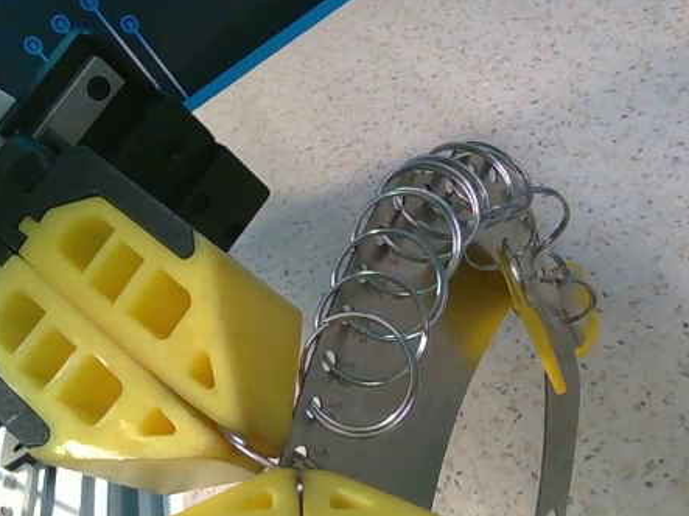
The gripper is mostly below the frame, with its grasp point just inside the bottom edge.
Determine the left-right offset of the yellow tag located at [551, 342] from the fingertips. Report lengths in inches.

right by 2.6

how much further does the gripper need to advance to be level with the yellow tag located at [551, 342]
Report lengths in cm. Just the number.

6.7

